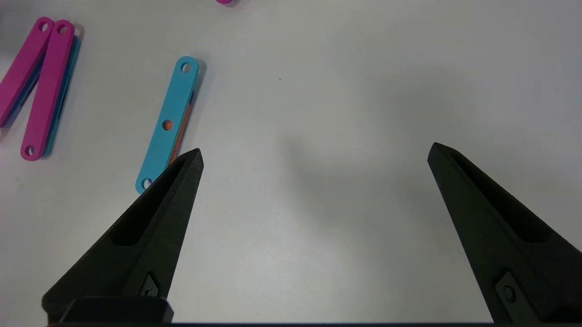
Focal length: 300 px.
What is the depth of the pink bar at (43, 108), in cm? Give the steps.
True size ≈ 12.7 cm
Opposite edges: (30, 160), (66, 21)
Size in pixels = √((66 - 30)² + (160 - 21)²) = 144 px
Distance = focal length × true size / size in pixels = 300 × 12.7 / 144 = 26.5 cm
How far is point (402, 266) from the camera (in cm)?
21.2
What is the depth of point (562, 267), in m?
0.07
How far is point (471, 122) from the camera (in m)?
0.22
